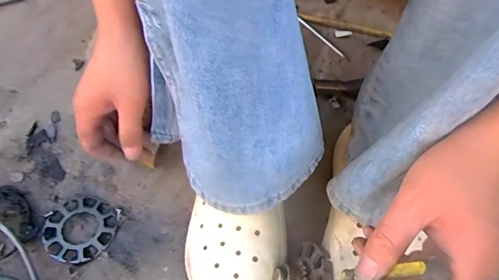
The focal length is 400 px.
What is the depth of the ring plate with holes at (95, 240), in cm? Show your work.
Edges: (41, 229), (117, 229)
Real size ≈ 8.5 cm
Apparent size = 117 - 41 = 76 px
Distance = focal length * real size / apparent size = 400 * 8.5 / 76 = 44.7 cm
